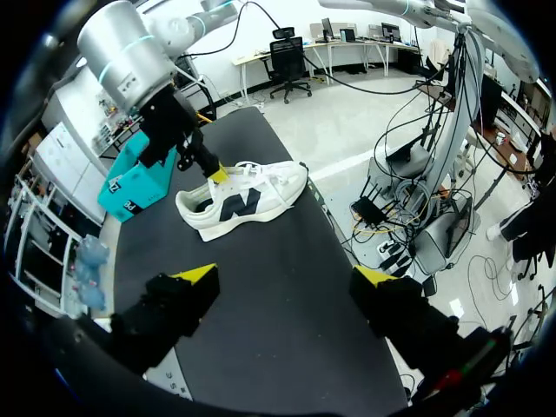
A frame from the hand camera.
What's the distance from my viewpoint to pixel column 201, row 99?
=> 105.6 inches
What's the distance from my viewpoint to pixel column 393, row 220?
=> 36.6 inches
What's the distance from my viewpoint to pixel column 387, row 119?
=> 68.9 inches
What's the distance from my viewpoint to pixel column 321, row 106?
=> 83.6 inches
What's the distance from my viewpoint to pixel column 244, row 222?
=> 15.8 inches
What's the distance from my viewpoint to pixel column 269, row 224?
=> 15.2 inches
